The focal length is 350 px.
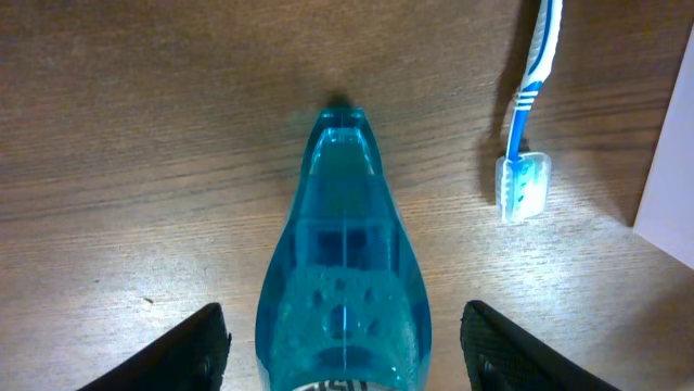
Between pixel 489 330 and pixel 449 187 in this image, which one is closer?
pixel 489 330

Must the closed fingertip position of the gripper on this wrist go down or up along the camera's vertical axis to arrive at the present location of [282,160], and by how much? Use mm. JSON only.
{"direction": "up", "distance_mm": 53}

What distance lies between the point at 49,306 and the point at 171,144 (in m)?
0.148

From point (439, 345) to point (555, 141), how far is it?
0.155m

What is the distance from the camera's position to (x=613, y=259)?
222 millimetres

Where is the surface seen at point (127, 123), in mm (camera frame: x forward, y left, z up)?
(183, 116, 38)

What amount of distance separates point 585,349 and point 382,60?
0.814 feet

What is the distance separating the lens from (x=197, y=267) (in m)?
0.219

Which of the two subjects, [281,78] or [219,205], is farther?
[219,205]

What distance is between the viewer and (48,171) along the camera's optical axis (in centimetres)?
19.3

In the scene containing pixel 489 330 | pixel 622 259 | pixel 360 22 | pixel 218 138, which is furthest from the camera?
pixel 622 259

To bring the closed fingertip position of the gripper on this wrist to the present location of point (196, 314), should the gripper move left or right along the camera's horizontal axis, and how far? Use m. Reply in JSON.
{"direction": "left", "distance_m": 0.037}

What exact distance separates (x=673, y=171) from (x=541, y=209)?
0.226 feet

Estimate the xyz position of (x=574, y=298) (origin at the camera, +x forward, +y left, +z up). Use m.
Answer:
(0.234, -0.152, -0.068)

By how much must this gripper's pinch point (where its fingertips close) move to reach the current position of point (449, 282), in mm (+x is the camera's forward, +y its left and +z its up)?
(132, -67, -22)

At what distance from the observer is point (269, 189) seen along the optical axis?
0.199 m

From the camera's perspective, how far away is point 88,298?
0.743 feet

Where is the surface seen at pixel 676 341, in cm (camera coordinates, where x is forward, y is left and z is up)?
(25.0, -23.5, -10.4)

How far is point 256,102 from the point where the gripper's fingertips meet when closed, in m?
0.126

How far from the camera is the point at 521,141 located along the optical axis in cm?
19.0

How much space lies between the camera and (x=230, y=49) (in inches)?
6.71

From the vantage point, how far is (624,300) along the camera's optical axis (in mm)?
235

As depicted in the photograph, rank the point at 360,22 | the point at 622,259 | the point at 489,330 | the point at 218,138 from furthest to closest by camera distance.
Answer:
the point at 622,259, the point at 218,138, the point at 360,22, the point at 489,330

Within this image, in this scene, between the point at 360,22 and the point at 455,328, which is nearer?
the point at 360,22

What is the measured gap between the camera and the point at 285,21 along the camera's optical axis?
0.166 m

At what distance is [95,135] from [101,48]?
1.77 inches

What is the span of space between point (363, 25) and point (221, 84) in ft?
0.249
